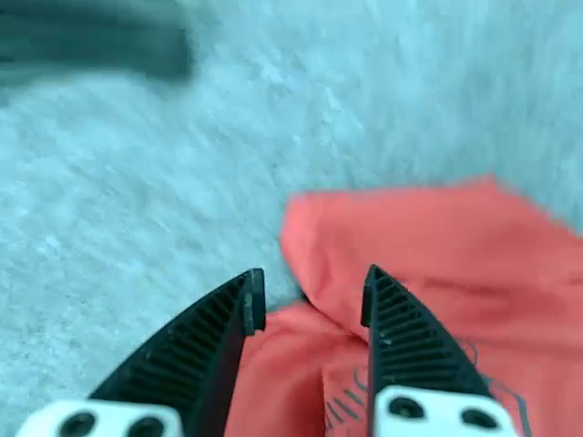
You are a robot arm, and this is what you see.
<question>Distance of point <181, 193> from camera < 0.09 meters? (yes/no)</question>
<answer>no</answer>
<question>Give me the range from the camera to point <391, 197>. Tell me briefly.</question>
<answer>The distance from the camera to point <391, 197> is 0.191 meters.</answer>
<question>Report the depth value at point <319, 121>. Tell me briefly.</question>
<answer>Point <319, 121> appears at a camera distance of 0.176 meters.</answer>
